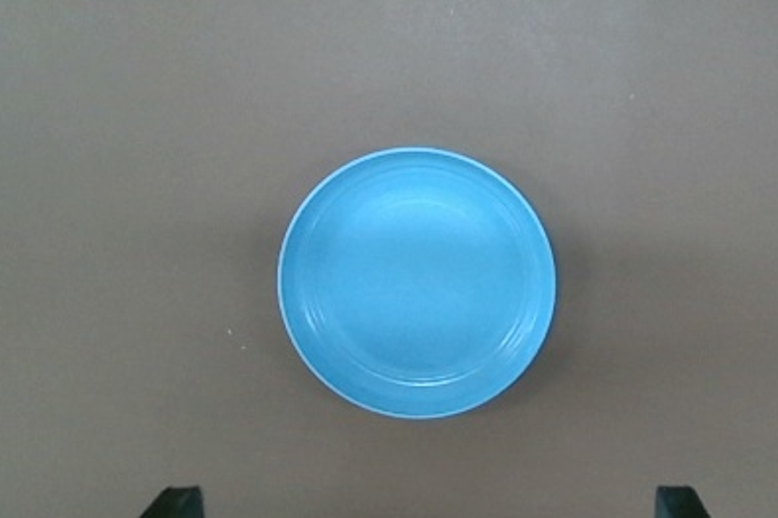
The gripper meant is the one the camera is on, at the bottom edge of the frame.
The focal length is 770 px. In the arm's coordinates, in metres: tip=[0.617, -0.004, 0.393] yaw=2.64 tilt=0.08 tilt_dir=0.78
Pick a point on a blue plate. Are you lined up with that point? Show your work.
Blue plate: pixel (416, 264)
Where the gripper would land: (478, 213)
Offset right in the picture ≈ -0.047 m
Offset up in the picture ≈ -0.037 m
Picture right, in the arm's axes = (cos(yaw), sin(yaw)) = (cos(2.64), sin(2.64)) = (-0.877, 0.481)
Picture up, in the arm's axes = (-sin(yaw), cos(yaw)) = (-0.481, -0.877)
Move = offset right × picture right + offset up × picture up = -0.047 × (-0.877, 0.481) + (-0.037) × (-0.481, -0.877) = (0.059, 0.010) m
Goal = tip + move = (0.617, -0.004) + (0.059, 0.010) = (0.676, 0.006) m
Distance to move = √(0.059² + 0.010²) = 0.060 m
Lined up (within 0.02 m)? 0.060 ≥ 0.02, so no
